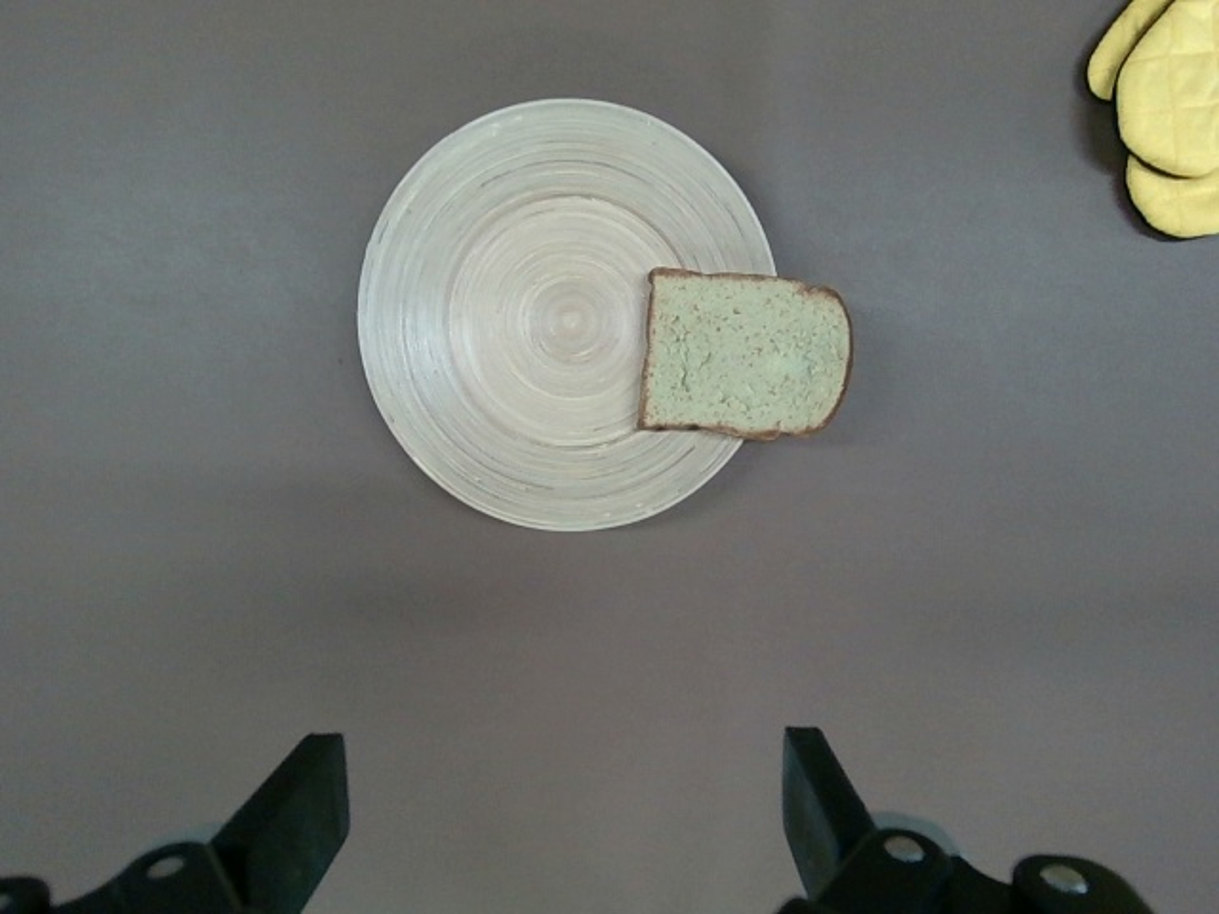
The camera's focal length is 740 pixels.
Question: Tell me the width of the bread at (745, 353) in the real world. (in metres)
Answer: Probably around 0.141 m.

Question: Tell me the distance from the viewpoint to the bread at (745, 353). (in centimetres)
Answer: Maybe 50.5 cm.

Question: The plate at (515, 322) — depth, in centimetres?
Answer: 55.0 cm, roughly.

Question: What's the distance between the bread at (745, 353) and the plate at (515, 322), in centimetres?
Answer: They're about 17.2 cm apart.

